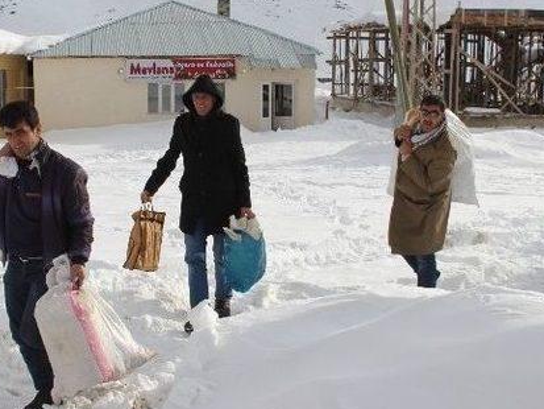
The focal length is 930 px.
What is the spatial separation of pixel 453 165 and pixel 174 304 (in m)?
2.03

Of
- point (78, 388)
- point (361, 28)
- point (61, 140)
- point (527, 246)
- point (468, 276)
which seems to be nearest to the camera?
point (78, 388)

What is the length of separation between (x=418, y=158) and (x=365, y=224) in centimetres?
404

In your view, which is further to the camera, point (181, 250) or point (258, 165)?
point (258, 165)

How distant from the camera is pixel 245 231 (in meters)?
5.68

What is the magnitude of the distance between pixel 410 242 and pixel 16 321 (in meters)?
2.64

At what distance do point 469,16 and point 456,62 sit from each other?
4.66 feet

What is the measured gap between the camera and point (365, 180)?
1490 cm

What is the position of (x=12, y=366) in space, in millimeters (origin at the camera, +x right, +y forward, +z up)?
(-1428, 5065, -889)

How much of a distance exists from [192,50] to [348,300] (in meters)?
20.6

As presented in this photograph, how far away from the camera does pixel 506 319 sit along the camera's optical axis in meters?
3.53

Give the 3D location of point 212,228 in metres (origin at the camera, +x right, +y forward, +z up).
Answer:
(-0.36, 5.68, -0.15)

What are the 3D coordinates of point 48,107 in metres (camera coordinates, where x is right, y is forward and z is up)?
(-5.89, 24.16, 2.55)

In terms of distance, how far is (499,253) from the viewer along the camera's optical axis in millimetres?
8321

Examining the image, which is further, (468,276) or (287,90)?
(287,90)

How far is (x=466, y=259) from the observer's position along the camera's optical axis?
26.2 ft

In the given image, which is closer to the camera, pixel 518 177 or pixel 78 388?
pixel 78 388

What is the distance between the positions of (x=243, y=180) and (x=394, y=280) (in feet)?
6.89

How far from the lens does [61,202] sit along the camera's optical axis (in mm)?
4363

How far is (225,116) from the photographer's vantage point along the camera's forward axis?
18.5ft

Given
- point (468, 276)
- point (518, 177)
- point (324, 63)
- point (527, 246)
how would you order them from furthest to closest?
point (324, 63) → point (518, 177) → point (527, 246) → point (468, 276)

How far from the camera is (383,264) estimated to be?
8029 mm

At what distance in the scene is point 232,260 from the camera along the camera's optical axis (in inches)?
225
